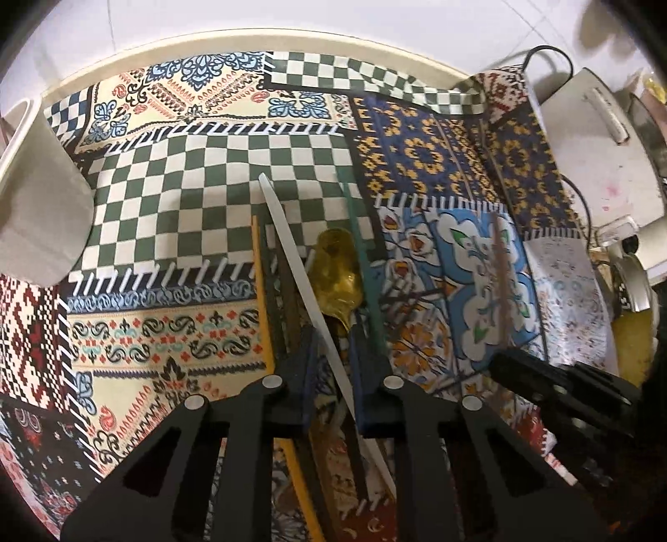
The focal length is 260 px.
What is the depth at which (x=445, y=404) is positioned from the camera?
6.8cm

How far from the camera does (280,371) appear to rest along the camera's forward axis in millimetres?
87

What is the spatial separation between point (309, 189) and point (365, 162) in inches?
2.07

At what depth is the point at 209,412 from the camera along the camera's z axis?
2.52 inches

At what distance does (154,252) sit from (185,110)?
0.394 ft

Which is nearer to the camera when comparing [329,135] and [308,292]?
[308,292]

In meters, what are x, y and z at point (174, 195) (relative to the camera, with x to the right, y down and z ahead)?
(-0.098, -0.046, 0.131)

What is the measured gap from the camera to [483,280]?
180 millimetres

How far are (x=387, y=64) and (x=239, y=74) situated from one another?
15.5cm

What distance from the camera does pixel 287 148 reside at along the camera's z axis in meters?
0.16

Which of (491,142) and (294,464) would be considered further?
(491,142)

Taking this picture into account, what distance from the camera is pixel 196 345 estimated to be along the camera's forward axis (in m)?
0.12

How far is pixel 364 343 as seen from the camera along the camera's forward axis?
0.10 metres

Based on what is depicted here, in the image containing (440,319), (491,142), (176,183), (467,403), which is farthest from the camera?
(491,142)

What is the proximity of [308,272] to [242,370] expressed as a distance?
0.06m

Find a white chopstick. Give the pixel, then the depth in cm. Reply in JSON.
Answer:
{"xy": [292, 259], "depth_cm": 13.4}

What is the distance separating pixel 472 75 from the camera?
0.744 feet

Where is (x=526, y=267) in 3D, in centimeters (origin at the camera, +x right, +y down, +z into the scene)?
(20.1, -0.2, 21.0)
